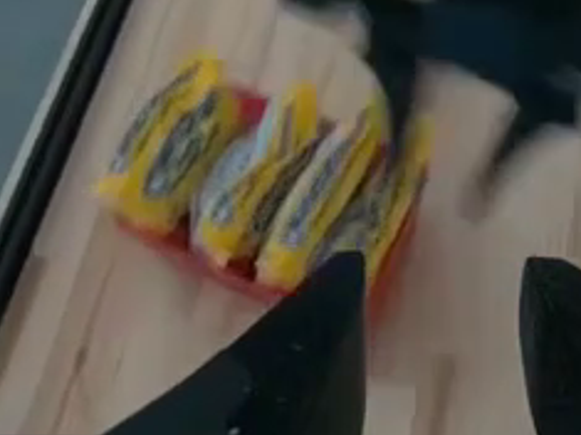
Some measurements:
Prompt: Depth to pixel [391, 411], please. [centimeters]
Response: Its depth is about 51.7 centimeters.

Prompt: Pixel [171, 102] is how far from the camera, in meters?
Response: Depth: 0.502 meters.

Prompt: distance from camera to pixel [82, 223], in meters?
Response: 0.600 meters.

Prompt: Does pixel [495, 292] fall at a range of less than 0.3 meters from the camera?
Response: No

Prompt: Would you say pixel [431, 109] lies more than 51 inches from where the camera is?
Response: No

